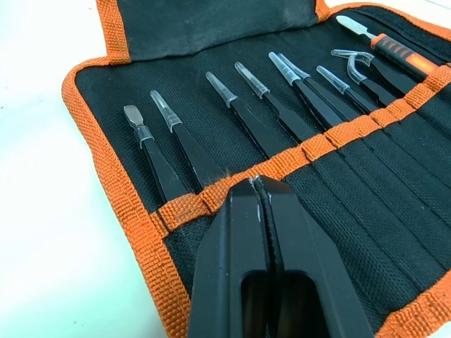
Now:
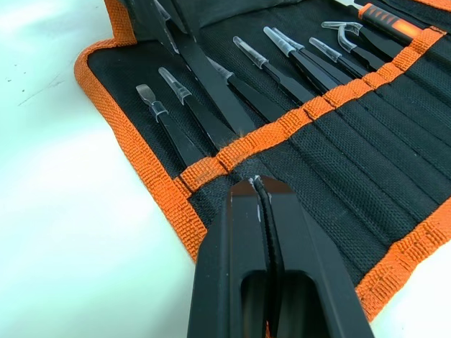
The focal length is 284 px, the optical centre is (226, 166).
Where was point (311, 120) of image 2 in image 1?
[308, 161]
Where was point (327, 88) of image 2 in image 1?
[330, 125]
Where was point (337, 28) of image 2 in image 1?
[347, 57]
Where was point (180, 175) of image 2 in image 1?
[158, 209]
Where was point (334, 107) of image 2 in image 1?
[335, 147]
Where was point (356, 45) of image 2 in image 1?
[366, 77]
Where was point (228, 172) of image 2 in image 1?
[211, 213]
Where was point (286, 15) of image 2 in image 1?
[294, 40]
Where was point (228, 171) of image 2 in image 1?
[211, 212]
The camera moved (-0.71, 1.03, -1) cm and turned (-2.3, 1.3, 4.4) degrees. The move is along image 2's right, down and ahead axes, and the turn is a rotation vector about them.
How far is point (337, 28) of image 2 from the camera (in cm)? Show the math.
In image 1: (347, 57)
Lens distortion: small
Without the rotation = (347, 57) rotated by (2.3, -1.3, -4.4) degrees = (332, 36)
Parallax in y = 36 - 28 = 8 px, too small to triangulate
Depth ≈ 17.5 cm
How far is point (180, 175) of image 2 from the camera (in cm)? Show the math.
In image 1: (158, 209)
Lens distortion: small
Without the rotation = (158, 209) rotated by (2.3, -1.3, -4.4) degrees = (155, 203)
Parallax in y = 203 - 175 = 28 px
Pixels from centre = 203 - 166 = 37 px
Depth = (focal length · move down - pixels from centre · move ahead) / parallax = (284 · 1.03 - 37 · (-1)) / 28 = (292.52 - (-37)) / 28 = 329.52 / 28 = 11.8 cm
